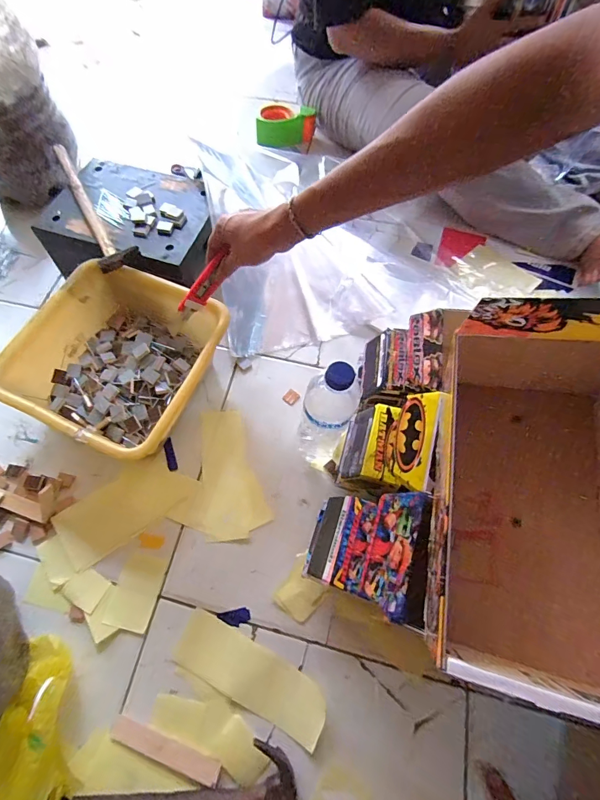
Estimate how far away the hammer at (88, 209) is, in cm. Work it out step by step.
Opposite edges: (60, 144), (110, 272)
Actual span across the line of sight ≈ 23.4 cm
Apparent span = √((110 - 60)² + (272 - 144)²) = 137 px
Focal length ≈ 380 px
Depth = focal length × actual span / apparent span = 380 × 23.4 / 137 = 64.9 cm
